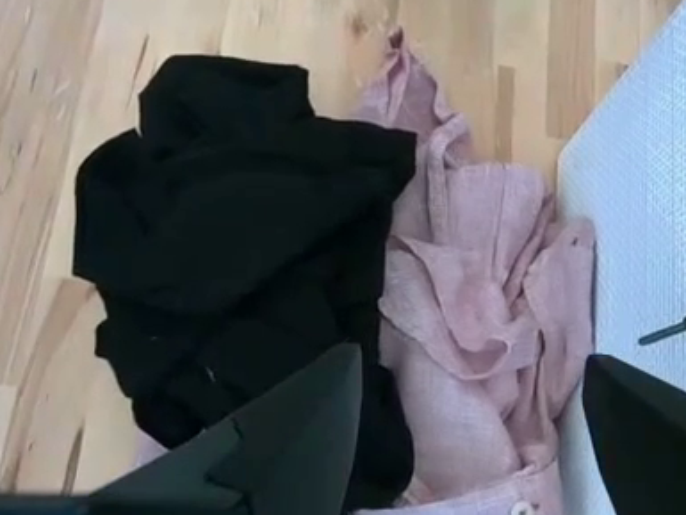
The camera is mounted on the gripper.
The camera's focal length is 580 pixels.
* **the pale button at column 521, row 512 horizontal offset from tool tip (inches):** 1.8 right
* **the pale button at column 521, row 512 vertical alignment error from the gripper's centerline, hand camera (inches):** 6.3 down
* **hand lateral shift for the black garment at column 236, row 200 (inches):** 4.1 left
